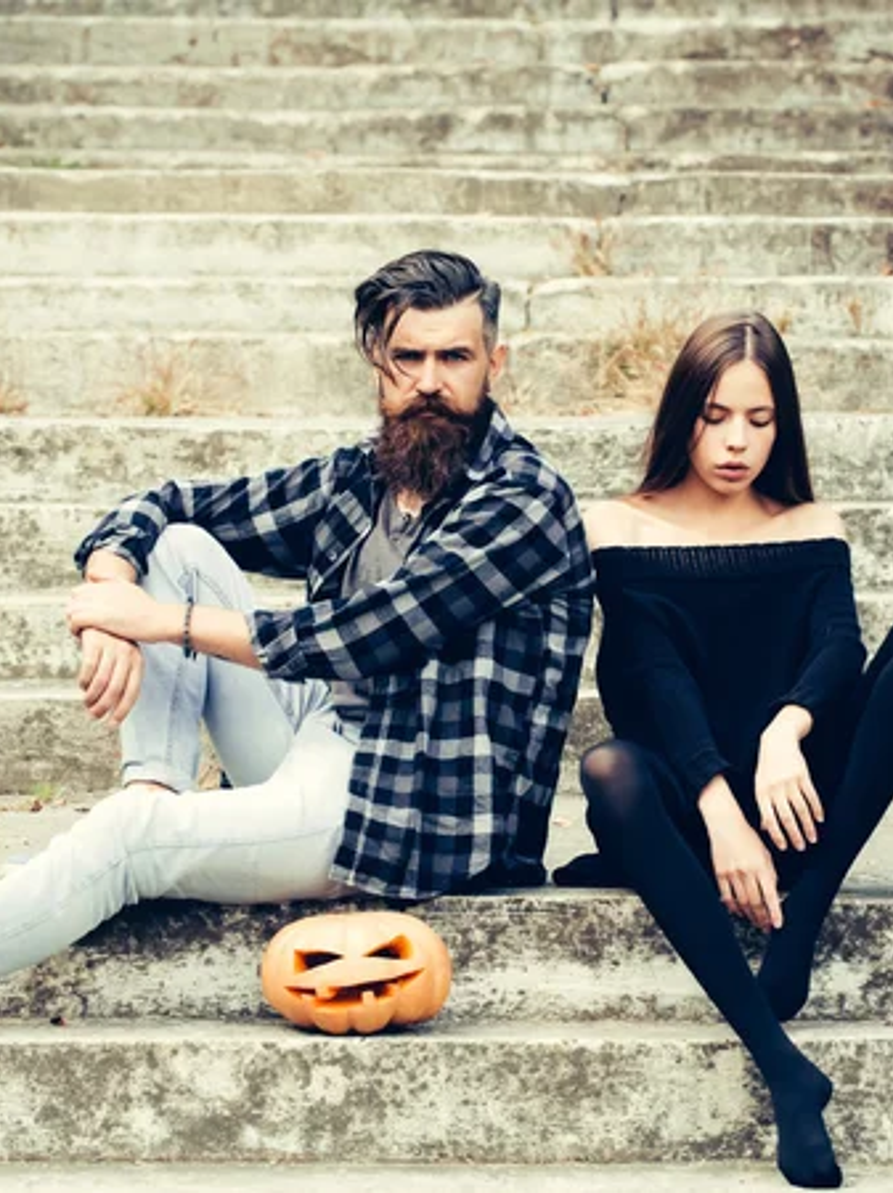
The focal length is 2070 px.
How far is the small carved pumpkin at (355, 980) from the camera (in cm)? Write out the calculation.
Opposite edges: (259, 972), (452, 972)
True span ≈ 31.9 cm
Apparent span = 452 − 259 = 193 px
Distance from the camera = focal length × true span / apparent span = 2070 × 31.9 / 193 = 342.1 cm
